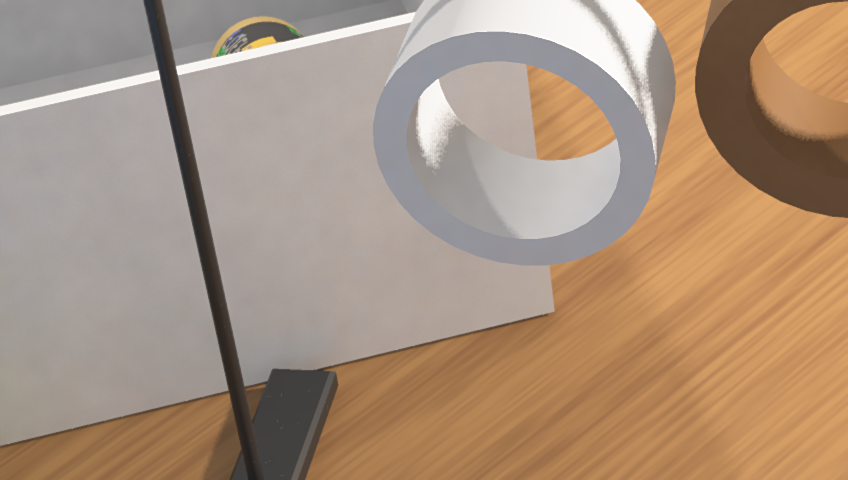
The real-world distance between the spot at column 765, row 386 and the spot at column 214, row 144 is approximately two hundred sixty-three millimetres.
The spot at column 92, row 75 sits deeper in the scene than the spot at column 339, row 129, by two hundred eighty-nine millimetres.
The camera is separated from the spot at column 214, row 144 by one thousand seventy-four millimetres.
